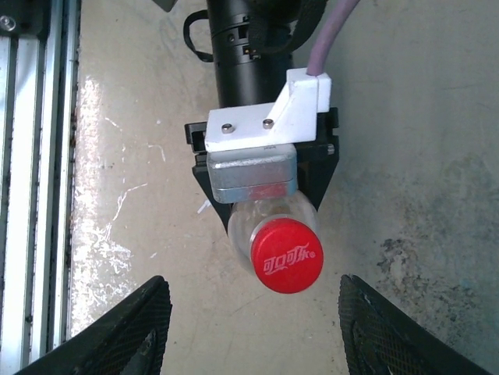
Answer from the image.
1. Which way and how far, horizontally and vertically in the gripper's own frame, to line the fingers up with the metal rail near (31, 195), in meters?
0.248 m to the left, 0.093 m down
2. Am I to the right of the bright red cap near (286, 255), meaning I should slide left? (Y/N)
N
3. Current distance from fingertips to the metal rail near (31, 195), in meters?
0.345 m
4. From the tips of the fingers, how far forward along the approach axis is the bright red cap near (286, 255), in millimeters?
26 mm
